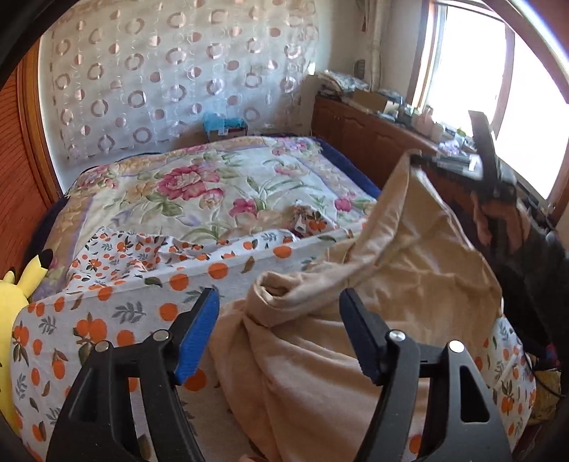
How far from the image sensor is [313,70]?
1519mm

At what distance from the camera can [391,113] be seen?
4.241 feet

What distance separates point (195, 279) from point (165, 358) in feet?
0.466

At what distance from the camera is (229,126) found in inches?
59.00

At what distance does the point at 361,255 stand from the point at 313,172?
2.700 feet

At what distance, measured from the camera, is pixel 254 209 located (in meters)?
0.702

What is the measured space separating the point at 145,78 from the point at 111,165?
2.698ft

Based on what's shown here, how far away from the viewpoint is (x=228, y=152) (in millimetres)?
994

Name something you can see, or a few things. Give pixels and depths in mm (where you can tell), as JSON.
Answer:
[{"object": "beige garment", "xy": [320, 355], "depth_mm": 131}, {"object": "orange-print sheet", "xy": [88, 320]}, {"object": "floral quilt", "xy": [198, 185], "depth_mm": 775}]

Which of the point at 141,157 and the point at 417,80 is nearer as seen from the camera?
the point at 141,157

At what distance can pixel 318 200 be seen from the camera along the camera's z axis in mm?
790

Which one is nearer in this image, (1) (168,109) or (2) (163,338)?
(2) (163,338)

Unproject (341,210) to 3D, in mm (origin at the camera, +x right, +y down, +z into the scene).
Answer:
(225, -105, 768)

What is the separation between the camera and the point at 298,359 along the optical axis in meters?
0.130

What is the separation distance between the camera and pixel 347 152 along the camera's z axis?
1.628 meters

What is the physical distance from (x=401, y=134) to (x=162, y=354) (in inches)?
60.79

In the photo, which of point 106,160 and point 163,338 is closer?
point 163,338

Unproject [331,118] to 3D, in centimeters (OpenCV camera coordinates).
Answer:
(45.0, -103.8, 165.7)
